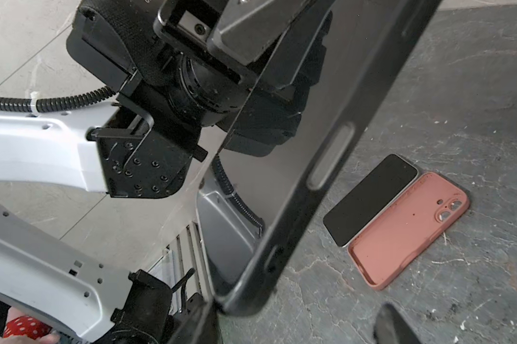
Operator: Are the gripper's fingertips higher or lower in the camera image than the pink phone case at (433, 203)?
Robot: lower
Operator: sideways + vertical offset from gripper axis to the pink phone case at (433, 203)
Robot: right by 17.2 cm, down by 16.4 cm
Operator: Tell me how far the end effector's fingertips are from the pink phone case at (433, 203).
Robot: approx 34.8 cm
